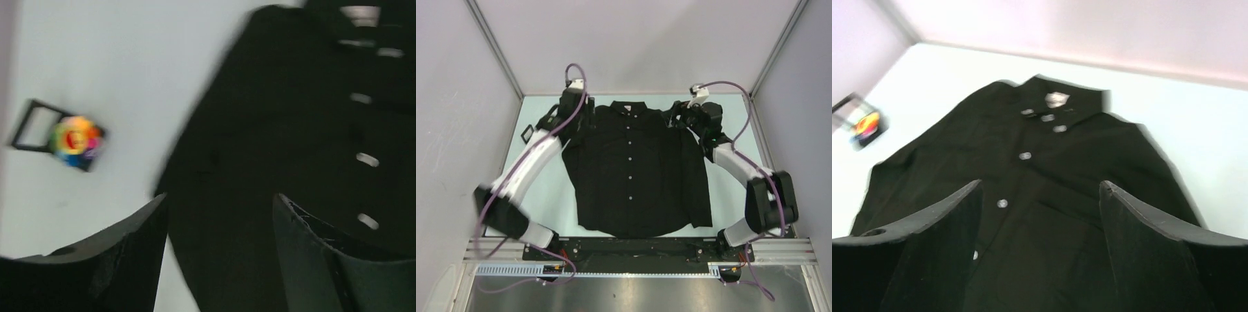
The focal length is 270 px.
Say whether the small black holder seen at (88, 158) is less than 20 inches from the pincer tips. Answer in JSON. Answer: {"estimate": true}
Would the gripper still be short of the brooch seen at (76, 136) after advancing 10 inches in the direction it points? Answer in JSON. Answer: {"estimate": false}
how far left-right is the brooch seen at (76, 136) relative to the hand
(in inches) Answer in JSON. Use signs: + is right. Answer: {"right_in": -7.9}
